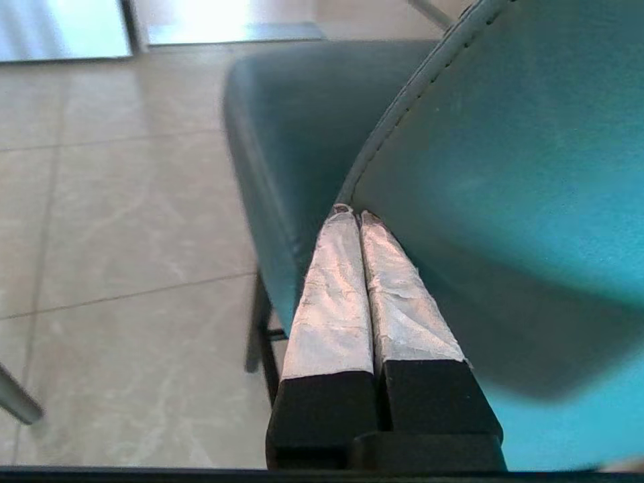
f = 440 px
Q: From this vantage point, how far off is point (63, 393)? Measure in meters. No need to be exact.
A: 0.77 m.
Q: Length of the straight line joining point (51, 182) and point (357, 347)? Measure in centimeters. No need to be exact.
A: They're about 130 cm apart.
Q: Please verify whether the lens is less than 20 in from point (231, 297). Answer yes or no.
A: no
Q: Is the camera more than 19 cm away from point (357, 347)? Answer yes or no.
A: no
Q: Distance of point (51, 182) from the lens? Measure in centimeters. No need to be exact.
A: 115 cm.
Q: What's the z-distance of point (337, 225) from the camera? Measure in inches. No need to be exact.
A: I'd say 5 in.
